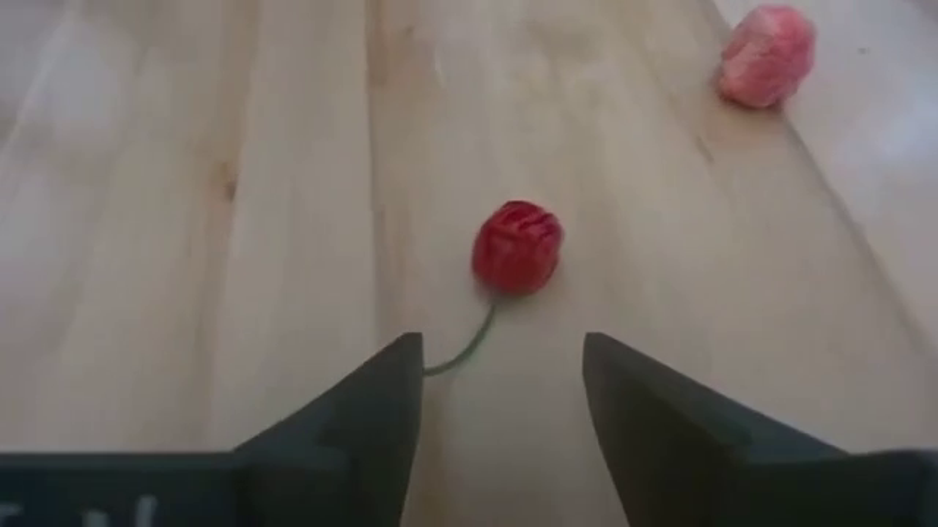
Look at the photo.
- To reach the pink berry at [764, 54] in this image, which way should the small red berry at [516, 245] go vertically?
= up
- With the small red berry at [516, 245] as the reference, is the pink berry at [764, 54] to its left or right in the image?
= right
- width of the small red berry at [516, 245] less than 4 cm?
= yes
